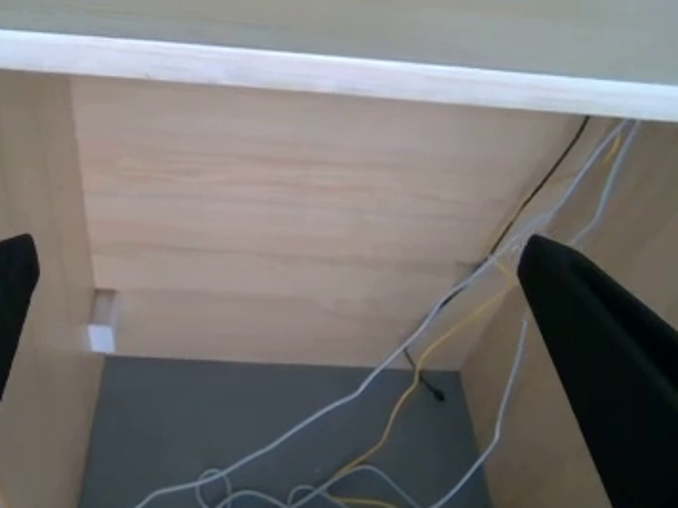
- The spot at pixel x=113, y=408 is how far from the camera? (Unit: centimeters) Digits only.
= 112.0
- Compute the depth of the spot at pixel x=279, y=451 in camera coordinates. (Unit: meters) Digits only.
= 1.146
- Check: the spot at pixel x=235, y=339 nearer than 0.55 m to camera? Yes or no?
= no
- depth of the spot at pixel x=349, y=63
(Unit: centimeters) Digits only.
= 29.1
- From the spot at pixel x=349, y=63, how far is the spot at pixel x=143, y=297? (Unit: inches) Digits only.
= 35.5
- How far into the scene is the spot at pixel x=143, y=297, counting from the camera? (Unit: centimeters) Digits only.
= 110.1
